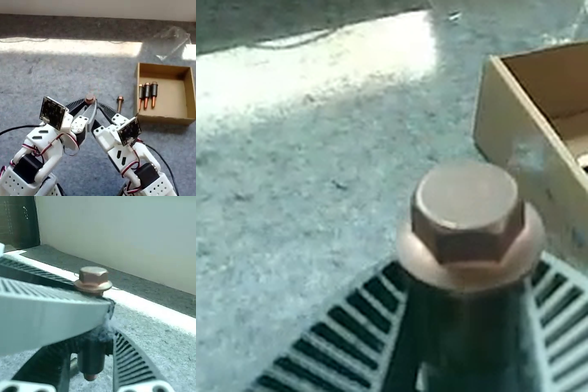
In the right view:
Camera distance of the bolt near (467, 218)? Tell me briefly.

10.6 centimeters, roughly.

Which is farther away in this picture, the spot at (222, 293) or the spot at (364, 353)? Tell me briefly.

My answer is the spot at (222, 293).

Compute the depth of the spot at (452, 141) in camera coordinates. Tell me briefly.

38.3 centimeters, roughly.

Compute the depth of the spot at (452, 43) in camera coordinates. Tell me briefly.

I'd estimate 44.1 centimeters.

